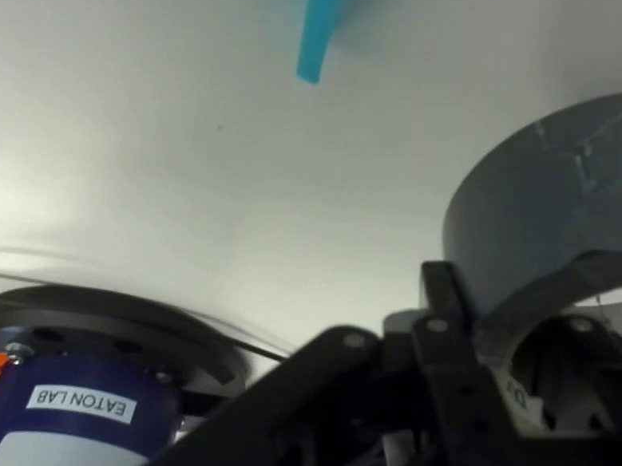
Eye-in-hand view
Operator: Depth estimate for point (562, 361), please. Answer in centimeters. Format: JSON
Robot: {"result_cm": 11.6}
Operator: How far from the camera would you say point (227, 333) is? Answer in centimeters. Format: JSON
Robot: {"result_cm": 34.3}
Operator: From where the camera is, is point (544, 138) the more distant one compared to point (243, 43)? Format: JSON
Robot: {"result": false}
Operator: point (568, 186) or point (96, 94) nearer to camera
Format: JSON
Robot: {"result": "point (568, 186)"}
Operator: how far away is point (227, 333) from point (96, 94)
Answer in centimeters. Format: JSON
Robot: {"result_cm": 17.5}
